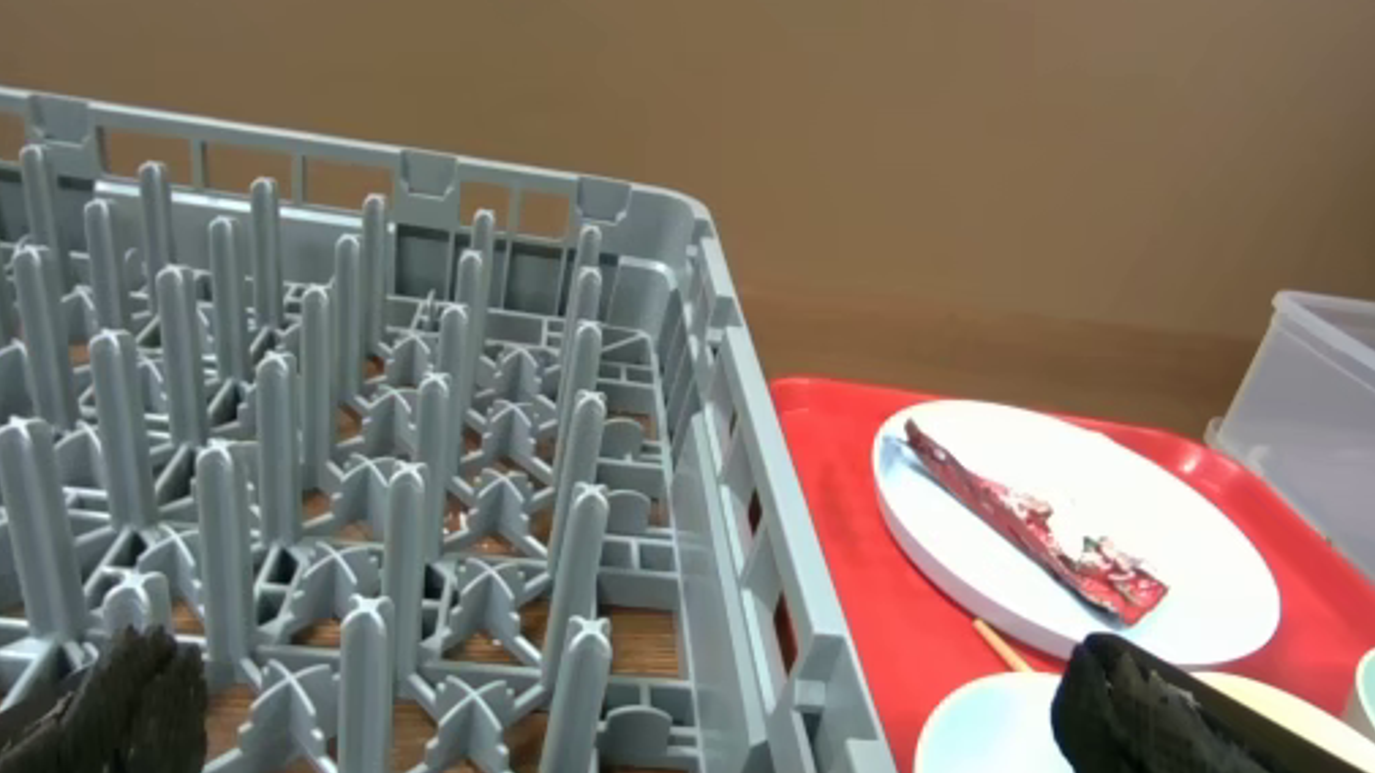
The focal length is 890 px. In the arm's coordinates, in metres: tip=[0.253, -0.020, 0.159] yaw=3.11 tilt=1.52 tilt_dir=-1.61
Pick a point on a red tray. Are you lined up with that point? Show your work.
Red tray: pixel (839, 504)
Spot straight below the gripper: below the image
Error right in the image ≈ 0.128 m
Error up in the image ≈ 0.272 m
Image right, in the arm's axes = (cos(yaw), sin(yaw)) = (cos(3.11), sin(3.11)) = (-1.000, 0.032)
Image up, in the arm's axes = (-sin(yaw), cos(yaw)) = (-0.032, -1.000)
Move = error right × image right + error up × image up = 0.128 × (-1.000, 0.032) + 0.272 × (-0.032, -1.000) = (-0.137, -0.268) m
Goal = tip + move = (0.253, -0.020) + (-0.137, -0.268) = (0.116, -0.288) m
Length of the move = √((-0.137)² + (-0.268)²) = 0.301 m
Lined up (within 0.02 m)? 0.301 ≥ 0.02, so no
